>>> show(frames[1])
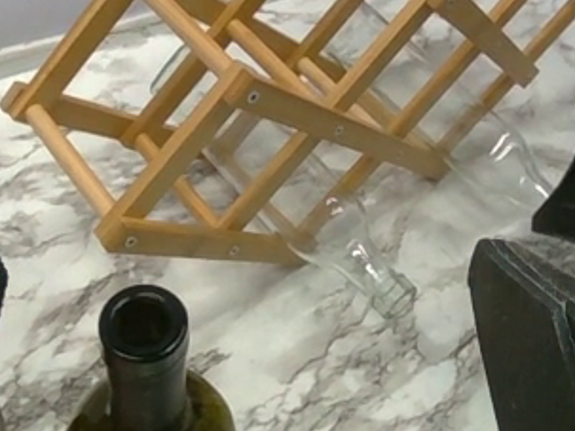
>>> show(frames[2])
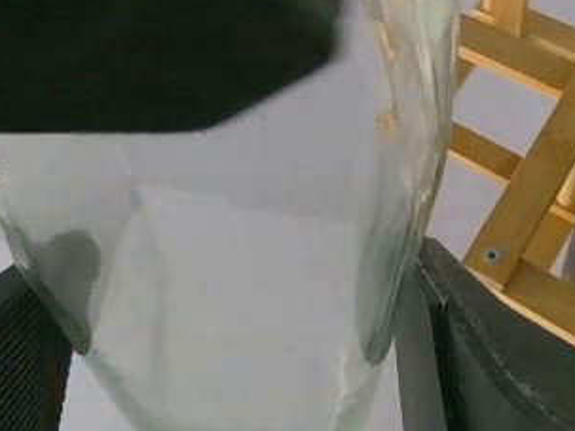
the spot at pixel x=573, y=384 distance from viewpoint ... 8.4 centimetres.
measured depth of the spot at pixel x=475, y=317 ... 10.5 centimetres.
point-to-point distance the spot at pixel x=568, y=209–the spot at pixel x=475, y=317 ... 29.8 centimetres.
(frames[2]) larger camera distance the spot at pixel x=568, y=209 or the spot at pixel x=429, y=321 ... The spot at pixel x=568, y=209.
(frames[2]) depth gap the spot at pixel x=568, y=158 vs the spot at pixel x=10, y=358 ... 25.6 centimetres.
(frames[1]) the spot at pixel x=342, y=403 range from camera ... 57.8 centimetres.
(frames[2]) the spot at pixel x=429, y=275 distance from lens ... 12.3 centimetres.
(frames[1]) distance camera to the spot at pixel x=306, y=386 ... 58.1 centimetres.
